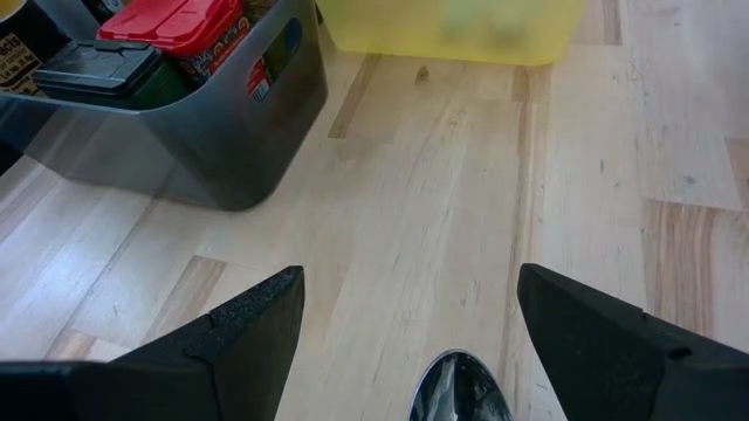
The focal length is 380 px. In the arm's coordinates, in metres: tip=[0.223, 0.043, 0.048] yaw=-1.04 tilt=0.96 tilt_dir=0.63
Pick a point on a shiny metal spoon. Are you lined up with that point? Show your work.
Shiny metal spoon: pixel (460, 392)
Spot straight below the gripper: (424, 343)
Gap right in the picture ≈ 0.012 m
Gap up in the picture ≈ -0.023 m
Picture right, in the arm's axes = (cos(yaw), sin(yaw)) = (cos(-1.04), sin(-1.04)) = (0.506, -0.862)
Picture up, in the arm's axes = (-sin(yaw), cos(yaw)) = (0.862, 0.506)
Move = gap right × picture right + gap up × picture up = 0.012 × (0.506, -0.862) + (-0.023) × (0.862, 0.506) = (-0.014, -0.022) m
New position = tip + move = (0.223, 0.043) + (-0.014, -0.022) = (0.209, 0.021) m
Length of the move = √((-0.014)² + (-0.022)²) = 0.026 m
Lined up (within 0.02 m)? 0.026 ≥ 0.02, so no
